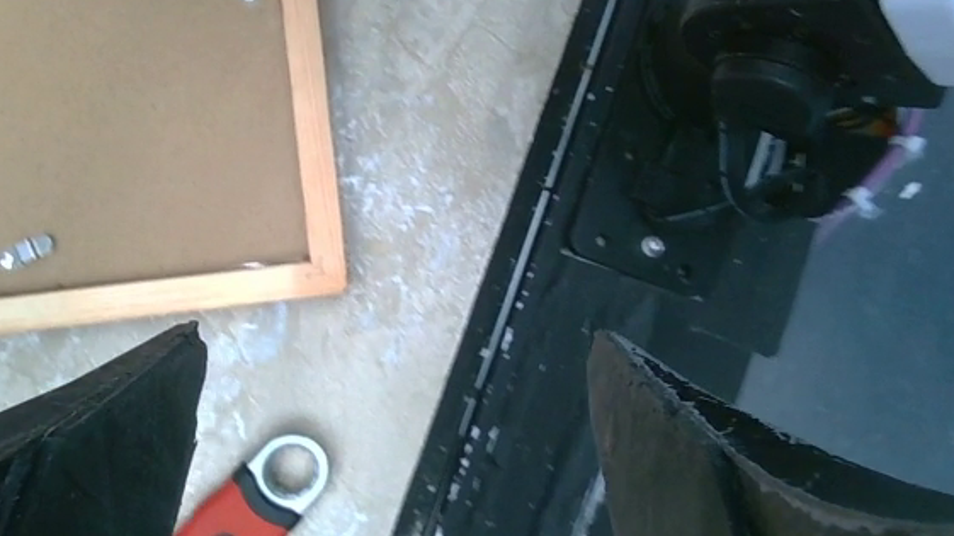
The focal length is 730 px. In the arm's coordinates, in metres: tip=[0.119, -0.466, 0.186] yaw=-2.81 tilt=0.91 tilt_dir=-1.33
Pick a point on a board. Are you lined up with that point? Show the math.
Board: pixel (2, 74)
Where the gripper would land if lowered vertically: (367, 305)
Offset right in the image ≈ -0.146 m
Offset up in the image ≈ 0.092 m
Image right, in the arm's axes = (cos(yaw), sin(yaw)) = (cos(-2.81), sin(-2.81)) = (-0.946, -0.326)
Image up, in the arm's axes = (-sin(yaw), cos(yaw)) = (0.326, -0.946)
Move = offset right * image right + offset up * image up = -0.146 * (-0.946, -0.326) + 0.092 * (0.326, -0.946) = (0.168, -0.039) m
New position = tip + move = (0.119, -0.466) + (0.168, -0.039) = (0.287, -0.505) m
Distance to move = sqrt(0.168^2 + (-0.039)^2) = 0.172 m
Lined up (within 0.02 m)? 0.172 >= 0.02, so no
